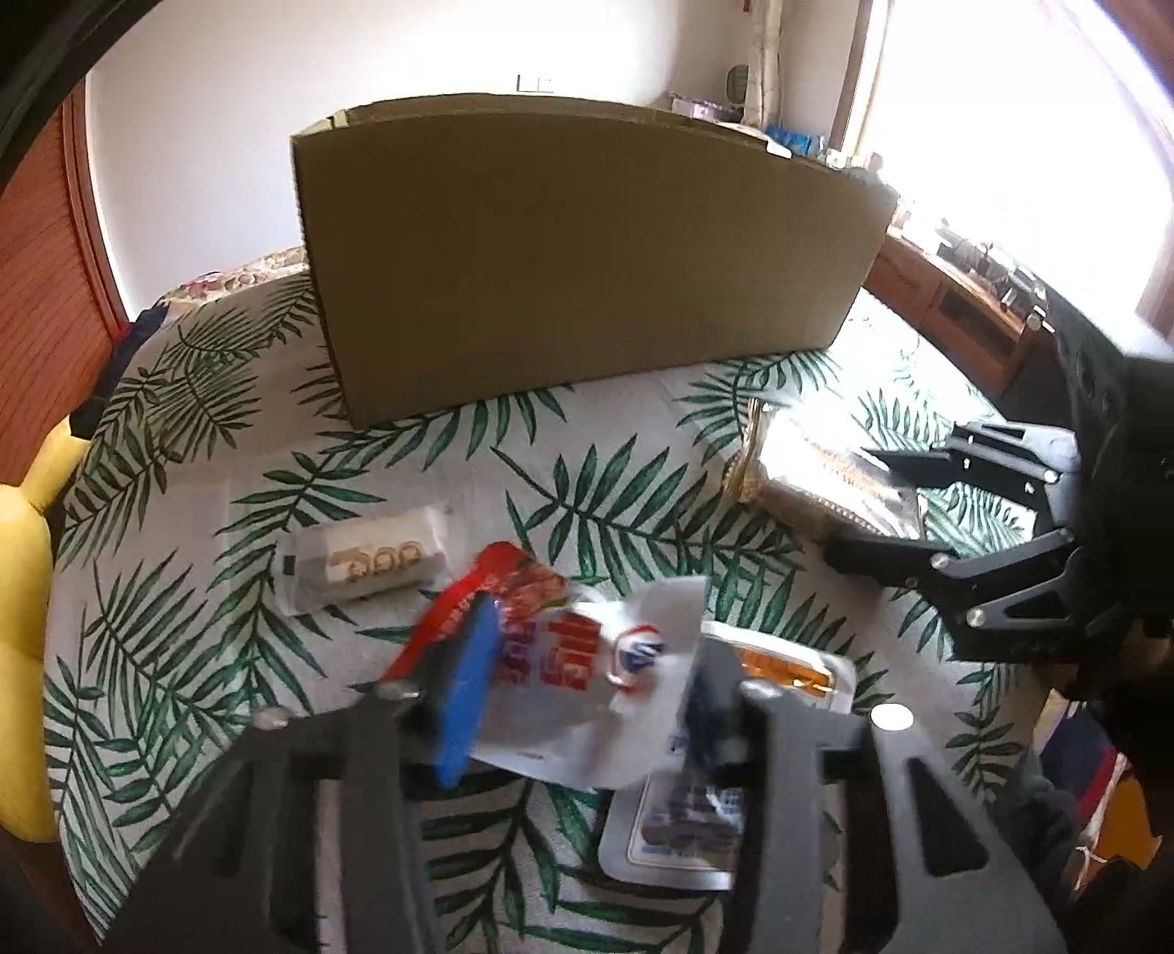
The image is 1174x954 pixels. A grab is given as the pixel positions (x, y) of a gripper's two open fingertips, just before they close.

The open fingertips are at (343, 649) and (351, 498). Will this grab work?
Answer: Yes

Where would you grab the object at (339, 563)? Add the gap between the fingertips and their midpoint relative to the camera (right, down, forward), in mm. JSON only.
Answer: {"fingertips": [[358, 508], [360, 633]], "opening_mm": 48, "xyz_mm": [-74, 26, 134]}

